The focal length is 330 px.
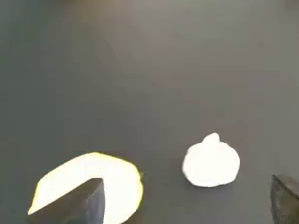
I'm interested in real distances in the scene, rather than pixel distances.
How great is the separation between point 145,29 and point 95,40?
0.051 meters

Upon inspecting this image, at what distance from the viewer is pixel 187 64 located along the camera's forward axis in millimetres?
299

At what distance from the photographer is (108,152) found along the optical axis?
24.7 cm

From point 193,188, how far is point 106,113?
9.5cm

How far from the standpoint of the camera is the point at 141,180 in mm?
233

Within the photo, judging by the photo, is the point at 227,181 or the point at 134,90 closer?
the point at 227,181

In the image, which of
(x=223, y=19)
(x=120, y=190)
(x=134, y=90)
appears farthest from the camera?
(x=223, y=19)

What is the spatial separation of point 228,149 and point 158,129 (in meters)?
0.060

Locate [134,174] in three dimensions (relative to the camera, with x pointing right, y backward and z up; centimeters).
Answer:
(-0.9, -19.7, -3.9)

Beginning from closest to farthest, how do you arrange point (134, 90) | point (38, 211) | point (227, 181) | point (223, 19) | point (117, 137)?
point (38, 211) < point (227, 181) < point (117, 137) < point (134, 90) < point (223, 19)

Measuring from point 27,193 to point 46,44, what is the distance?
0.155m

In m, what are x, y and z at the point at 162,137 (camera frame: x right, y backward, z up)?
(0.010, -0.253, -0.020)

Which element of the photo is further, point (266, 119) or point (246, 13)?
point (246, 13)

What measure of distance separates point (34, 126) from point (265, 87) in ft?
0.646

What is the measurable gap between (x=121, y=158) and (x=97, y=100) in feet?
0.200

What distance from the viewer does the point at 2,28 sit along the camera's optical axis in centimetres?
33.8

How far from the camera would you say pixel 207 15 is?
338mm

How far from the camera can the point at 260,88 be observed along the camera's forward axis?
279 millimetres

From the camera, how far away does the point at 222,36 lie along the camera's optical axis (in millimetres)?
318

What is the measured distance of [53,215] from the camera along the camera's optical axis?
0.239ft

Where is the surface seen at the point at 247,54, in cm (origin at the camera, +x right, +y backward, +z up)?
(9.1, -30.3, 5.3)

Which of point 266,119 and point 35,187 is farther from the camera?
point 266,119

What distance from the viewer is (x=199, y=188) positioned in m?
0.227
